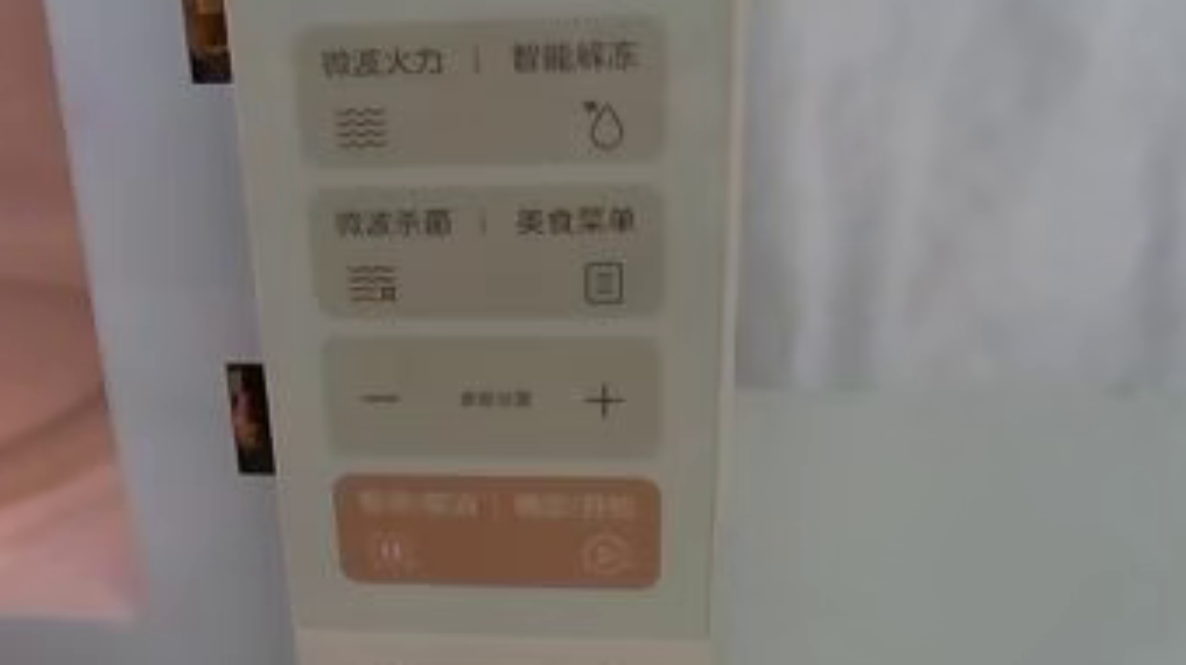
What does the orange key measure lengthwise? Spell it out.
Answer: Six centimetres
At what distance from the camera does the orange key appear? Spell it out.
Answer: Twenty-five centimetres
